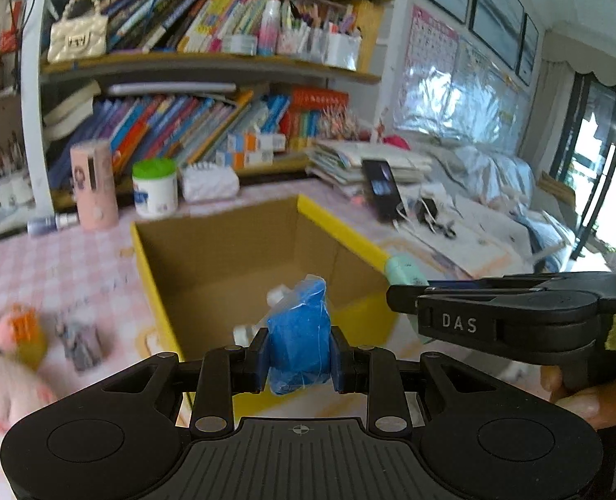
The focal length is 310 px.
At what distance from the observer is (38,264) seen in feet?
1.268

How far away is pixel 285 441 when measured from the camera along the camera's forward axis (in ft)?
0.175

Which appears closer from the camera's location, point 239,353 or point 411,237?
point 239,353

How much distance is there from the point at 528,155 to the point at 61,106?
13.546ft

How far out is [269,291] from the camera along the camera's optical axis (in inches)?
16.86

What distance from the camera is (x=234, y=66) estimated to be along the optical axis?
67.1 centimetres

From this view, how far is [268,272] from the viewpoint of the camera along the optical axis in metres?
0.477

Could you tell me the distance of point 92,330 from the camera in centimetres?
27.5

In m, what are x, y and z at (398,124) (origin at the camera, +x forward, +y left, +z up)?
(1.466, -0.471, 0.654)

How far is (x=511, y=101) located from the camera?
220.1cm

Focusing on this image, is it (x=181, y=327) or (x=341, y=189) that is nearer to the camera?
(x=181, y=327)

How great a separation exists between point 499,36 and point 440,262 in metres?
2.239

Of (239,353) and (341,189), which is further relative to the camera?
(341,189)

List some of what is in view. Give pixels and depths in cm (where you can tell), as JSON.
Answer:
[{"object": "pink plush toy", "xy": [1, 371]}, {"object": "crumpled blue plastic-wrapped packet", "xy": [299, 338], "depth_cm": 12.5}]

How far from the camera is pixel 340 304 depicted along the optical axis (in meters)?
0.425

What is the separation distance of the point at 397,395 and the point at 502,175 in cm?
253.2

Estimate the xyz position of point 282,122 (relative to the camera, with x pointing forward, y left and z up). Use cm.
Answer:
(84.4, 7.4, 37.3)

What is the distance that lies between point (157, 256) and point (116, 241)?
0.205m
